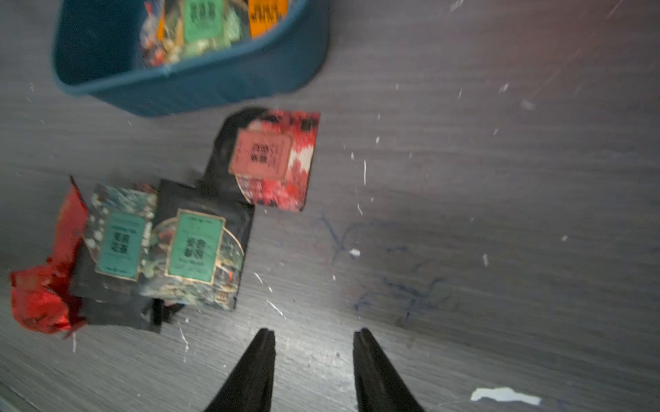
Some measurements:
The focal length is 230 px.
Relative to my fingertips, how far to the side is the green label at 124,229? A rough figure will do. left: 6 inches
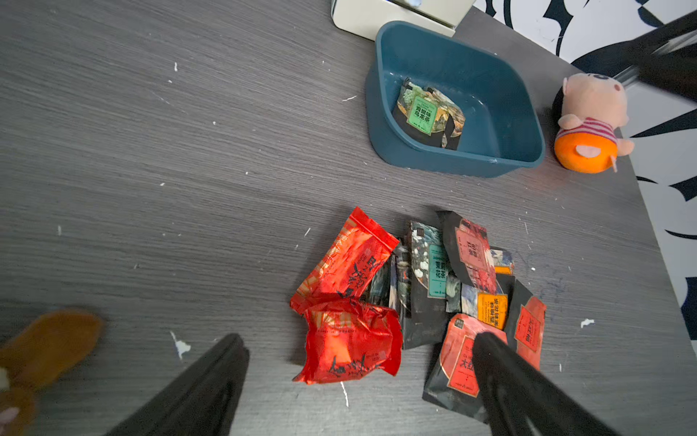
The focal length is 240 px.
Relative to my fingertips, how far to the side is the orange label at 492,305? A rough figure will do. right: 6 inches
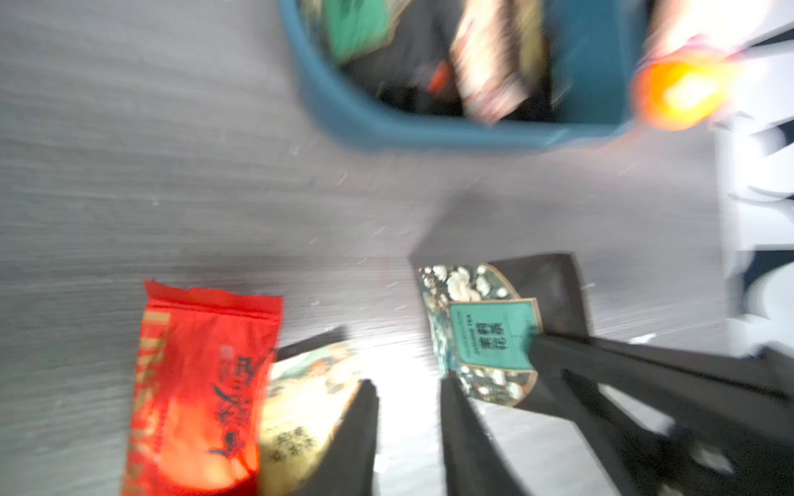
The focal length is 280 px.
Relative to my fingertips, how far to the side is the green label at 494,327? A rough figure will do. right: 2 inches
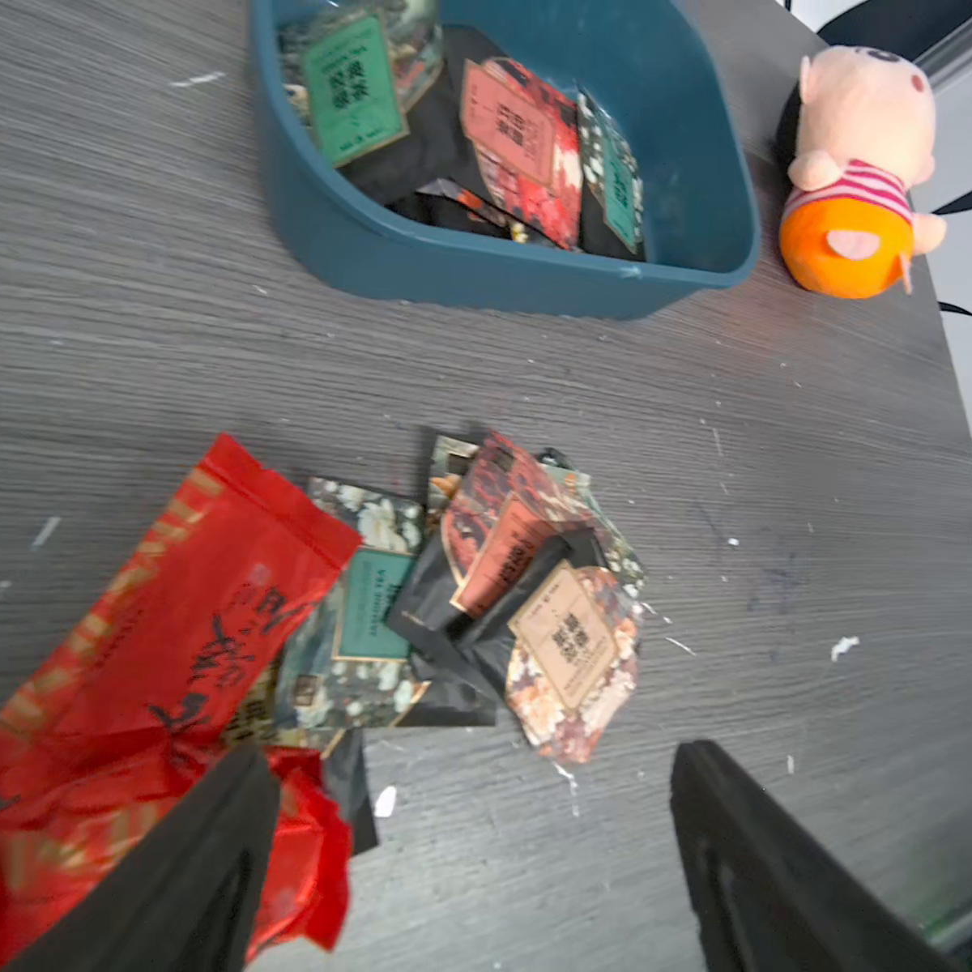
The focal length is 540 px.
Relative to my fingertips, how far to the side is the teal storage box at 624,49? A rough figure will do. right: 4 inches
